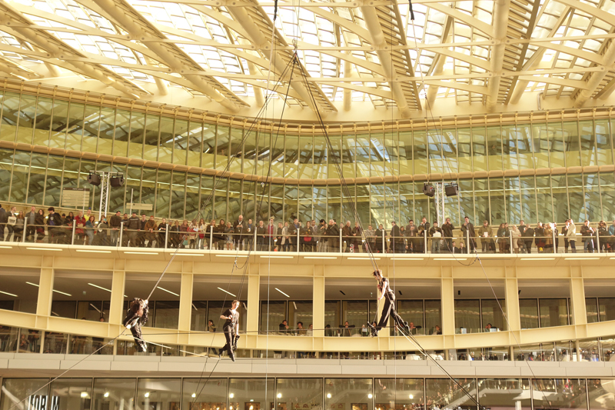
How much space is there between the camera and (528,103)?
36750 millimetres

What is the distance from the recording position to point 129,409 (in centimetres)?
2667

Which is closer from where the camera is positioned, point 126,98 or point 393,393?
point 393,393

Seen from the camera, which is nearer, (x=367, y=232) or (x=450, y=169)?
(x=367, y=232)

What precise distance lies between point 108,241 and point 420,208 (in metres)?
15.6

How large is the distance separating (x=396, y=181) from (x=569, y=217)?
861cm

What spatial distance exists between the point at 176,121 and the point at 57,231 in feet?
33.0

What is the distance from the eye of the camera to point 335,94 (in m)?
38.4

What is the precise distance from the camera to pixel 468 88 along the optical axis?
106 feet

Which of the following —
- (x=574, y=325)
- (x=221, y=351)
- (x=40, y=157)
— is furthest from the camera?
(x=40, y=157)

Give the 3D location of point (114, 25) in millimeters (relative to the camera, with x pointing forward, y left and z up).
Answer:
(32531, 9563, 8859)

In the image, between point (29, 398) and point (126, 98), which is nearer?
point (29, 398)

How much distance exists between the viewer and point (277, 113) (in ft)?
128

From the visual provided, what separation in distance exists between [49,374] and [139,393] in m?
3.65

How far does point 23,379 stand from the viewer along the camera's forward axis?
2711cm

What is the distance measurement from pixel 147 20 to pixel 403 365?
16999mm

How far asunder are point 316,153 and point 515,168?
33.6 feet

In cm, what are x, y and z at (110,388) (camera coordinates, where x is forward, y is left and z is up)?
(2697, 809, -750)

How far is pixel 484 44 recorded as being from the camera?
86.4 ft

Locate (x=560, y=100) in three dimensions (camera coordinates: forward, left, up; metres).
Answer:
(36.56, -14.04, 5.81)

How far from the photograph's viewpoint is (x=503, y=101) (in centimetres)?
3612

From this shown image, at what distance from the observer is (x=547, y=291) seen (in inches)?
1209

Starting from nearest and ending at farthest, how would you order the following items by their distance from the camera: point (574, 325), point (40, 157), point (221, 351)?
1. point (221, 351)
2. point (574, 325)
3. point (40, 157)
